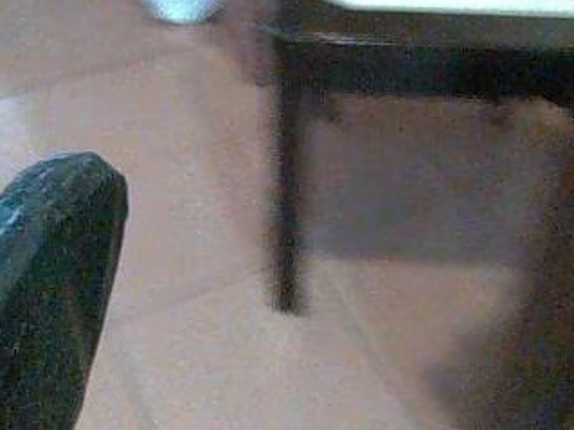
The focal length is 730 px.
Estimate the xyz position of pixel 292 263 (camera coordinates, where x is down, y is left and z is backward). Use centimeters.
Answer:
(5.6, -0.8, -86.7)

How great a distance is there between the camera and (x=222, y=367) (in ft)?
2.914

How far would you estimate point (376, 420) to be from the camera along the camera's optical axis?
844mm

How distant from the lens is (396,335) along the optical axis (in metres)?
0.910

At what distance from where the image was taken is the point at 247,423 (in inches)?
33.26

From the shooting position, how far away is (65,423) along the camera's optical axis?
0.084 m

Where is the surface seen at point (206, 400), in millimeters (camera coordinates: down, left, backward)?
(214, 93, -865)

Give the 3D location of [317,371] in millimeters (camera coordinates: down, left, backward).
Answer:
(185, -38, -884)

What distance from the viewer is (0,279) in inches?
2.71

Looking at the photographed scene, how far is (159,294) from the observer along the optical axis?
3.146 ft

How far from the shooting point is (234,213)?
1.046m

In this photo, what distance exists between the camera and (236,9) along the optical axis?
3.928 ft

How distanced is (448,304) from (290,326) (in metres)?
0.204
